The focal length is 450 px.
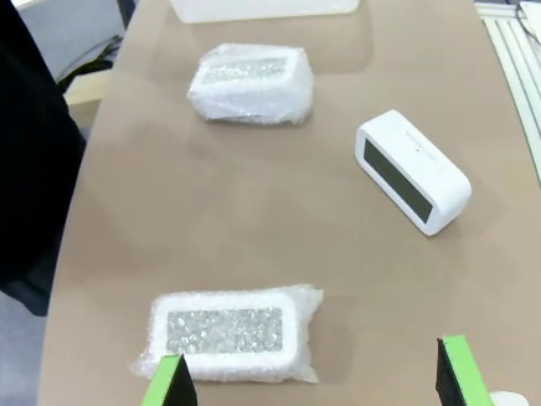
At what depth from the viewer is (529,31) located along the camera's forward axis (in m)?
0.795

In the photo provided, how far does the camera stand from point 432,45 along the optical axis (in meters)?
0.619

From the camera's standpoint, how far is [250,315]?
15.87 inches

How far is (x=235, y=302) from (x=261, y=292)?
0.026 m

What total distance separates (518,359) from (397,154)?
0.249 m

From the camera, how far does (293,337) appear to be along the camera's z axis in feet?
1.278

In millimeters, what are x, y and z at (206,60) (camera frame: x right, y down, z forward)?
(-87, -190, 578)

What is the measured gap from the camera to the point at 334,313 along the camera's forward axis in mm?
449

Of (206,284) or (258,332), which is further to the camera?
(206,284)

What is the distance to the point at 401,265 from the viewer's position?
46.4 cm

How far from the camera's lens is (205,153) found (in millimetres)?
571

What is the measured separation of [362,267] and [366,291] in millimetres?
27

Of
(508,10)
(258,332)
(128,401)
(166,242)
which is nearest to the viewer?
(258,332)

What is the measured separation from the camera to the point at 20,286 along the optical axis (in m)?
0.691

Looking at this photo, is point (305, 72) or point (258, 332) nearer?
point (258, 332)

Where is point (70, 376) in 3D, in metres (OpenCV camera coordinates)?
(-0.231, 0.192, 0.452)

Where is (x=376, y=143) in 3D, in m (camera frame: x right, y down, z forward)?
(0.111, -0.064, 0.464)

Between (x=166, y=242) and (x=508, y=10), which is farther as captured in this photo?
(x=508, y=10)

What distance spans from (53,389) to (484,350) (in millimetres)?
475

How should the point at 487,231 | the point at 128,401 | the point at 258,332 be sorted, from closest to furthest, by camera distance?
the point at 258,332 < the point at 128,401 < the point at 487,231

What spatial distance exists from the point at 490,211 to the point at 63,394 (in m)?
0.533

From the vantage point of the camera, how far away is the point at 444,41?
621mm

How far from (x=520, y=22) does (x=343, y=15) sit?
45.6cm
